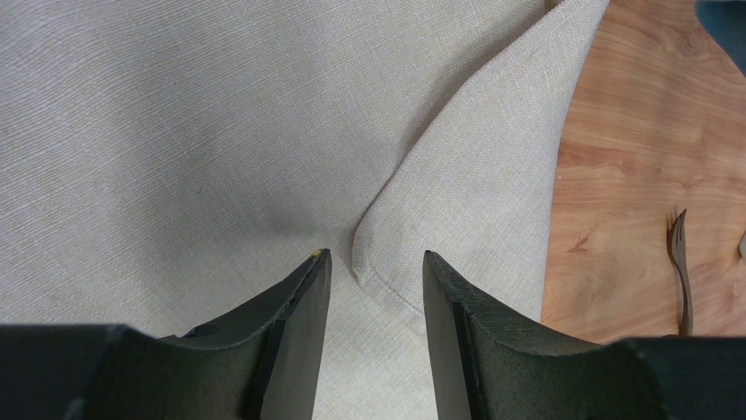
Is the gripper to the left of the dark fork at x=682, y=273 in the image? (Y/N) Y
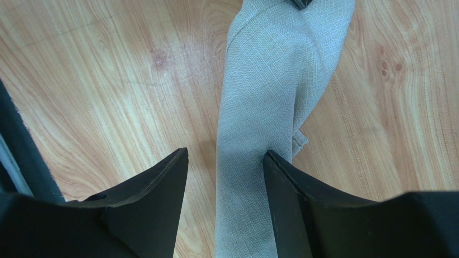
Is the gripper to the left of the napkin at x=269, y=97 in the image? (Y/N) Y
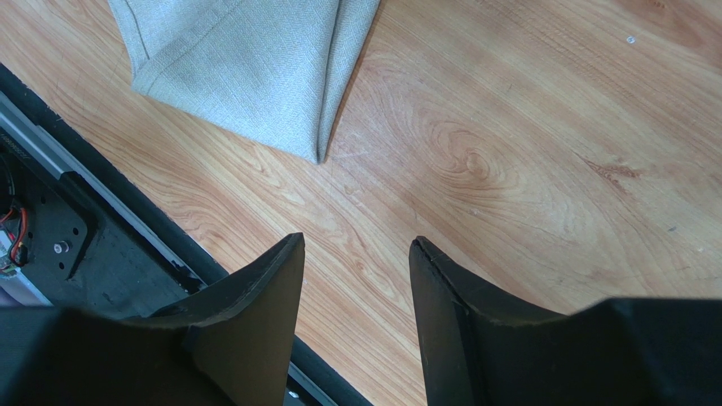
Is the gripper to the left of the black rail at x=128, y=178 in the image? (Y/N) N
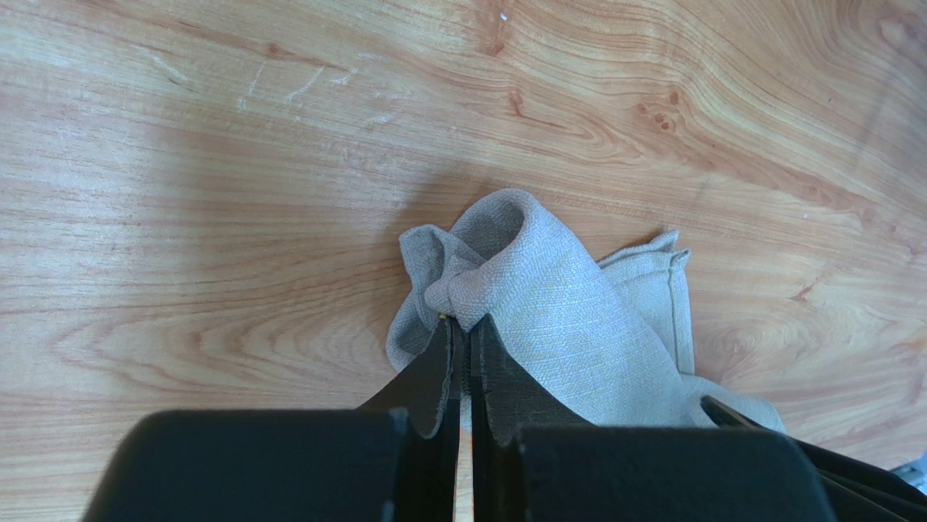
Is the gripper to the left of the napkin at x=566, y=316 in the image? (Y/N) Y
